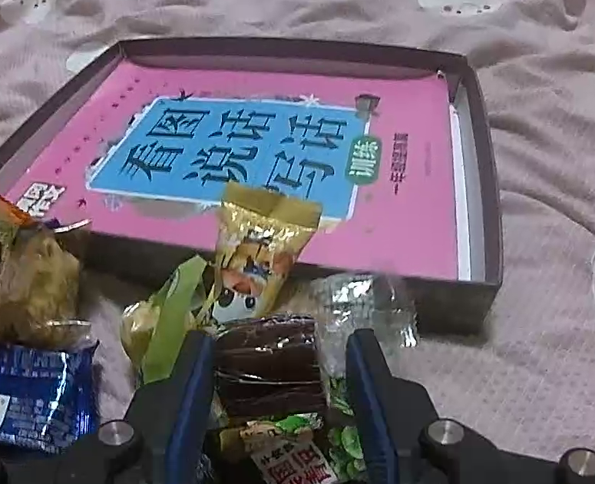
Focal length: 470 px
What is the depth value of the surface at (404, 113) (cm)? Number only.
Answer:
31.9
Under 20 cm from the camera, the surface at (63, 90)?
Answer:
No
The surface at (479, 337) or the surface at (246, 58): which one is farther away from the camera?
Answer:
surface at (246, 58)
Depth to the surface at (57, 287), please. In cm, please. Number only.
Answer:
19.2
